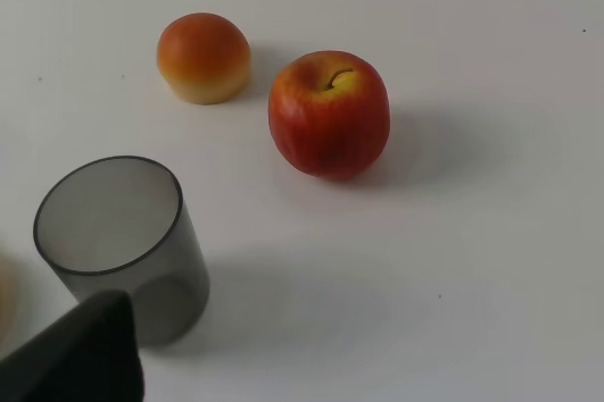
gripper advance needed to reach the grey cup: 235 mm
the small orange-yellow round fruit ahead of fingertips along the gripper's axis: 369 mm
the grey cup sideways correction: 139 mm to the left
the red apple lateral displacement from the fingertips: 22 mm to the left
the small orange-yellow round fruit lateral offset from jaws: 115 mm to the left
